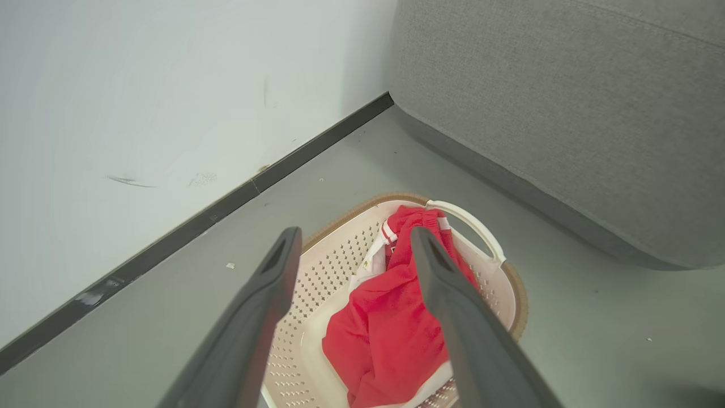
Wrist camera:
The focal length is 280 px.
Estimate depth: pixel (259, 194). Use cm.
About 56.7 centimeters.
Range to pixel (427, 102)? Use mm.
About 463 millimeters.
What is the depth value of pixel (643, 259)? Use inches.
About 13.7 inches.
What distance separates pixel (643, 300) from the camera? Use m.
About 0.397 meters.
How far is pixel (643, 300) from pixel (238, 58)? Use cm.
About 70.9 centimeters.
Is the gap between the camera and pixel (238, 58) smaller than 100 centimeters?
Yes.
